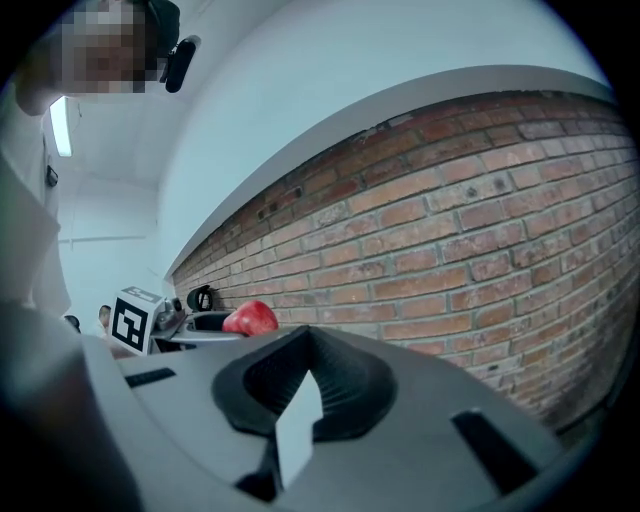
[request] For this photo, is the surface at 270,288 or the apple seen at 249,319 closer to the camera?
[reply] apple seen at 249,319
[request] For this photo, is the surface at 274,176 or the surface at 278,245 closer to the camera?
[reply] surface at 274,176
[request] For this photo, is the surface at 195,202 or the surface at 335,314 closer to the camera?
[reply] surface at 335,314
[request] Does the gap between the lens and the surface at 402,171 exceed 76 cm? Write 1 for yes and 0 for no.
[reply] 0
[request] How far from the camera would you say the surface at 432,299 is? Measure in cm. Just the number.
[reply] 29.7
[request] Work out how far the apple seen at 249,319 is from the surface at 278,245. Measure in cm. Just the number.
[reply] 35.6
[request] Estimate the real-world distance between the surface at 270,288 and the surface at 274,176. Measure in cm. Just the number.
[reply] 39.5
